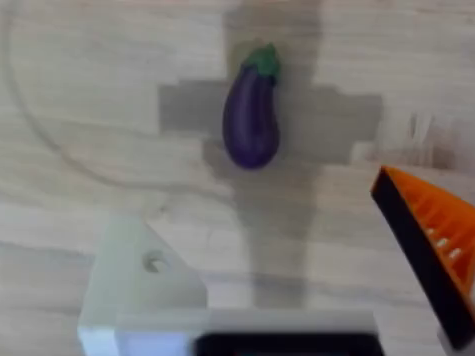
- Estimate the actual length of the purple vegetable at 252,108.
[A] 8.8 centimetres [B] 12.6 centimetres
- [A]
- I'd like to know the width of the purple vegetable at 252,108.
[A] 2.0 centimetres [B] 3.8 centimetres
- [B]
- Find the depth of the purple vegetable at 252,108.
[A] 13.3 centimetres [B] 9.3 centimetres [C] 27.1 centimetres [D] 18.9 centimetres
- [C]
